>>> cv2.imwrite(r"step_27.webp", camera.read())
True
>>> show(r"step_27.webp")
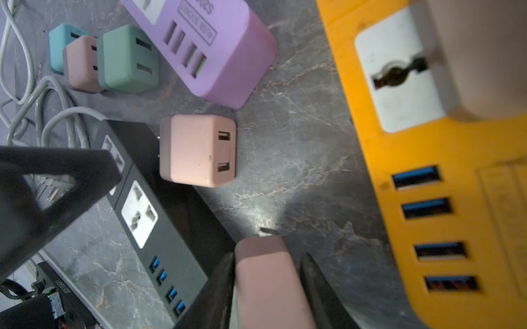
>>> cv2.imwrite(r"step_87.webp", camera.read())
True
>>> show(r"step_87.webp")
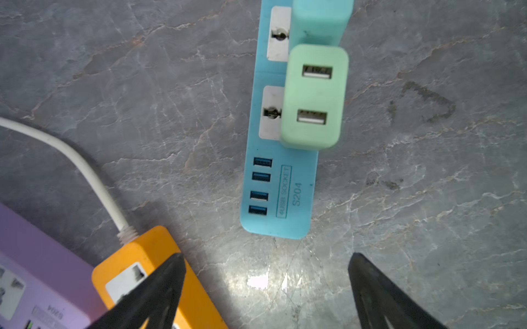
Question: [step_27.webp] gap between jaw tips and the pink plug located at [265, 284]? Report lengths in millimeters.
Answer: Looks like 24 mm.

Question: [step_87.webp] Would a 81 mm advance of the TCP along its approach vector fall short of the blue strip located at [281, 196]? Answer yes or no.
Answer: no

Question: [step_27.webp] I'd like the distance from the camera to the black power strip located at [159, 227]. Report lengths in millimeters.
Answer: The camera is 121 mm from the black power strip located at [159, 227].

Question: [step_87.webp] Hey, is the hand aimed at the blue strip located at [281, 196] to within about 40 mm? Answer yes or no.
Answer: yes

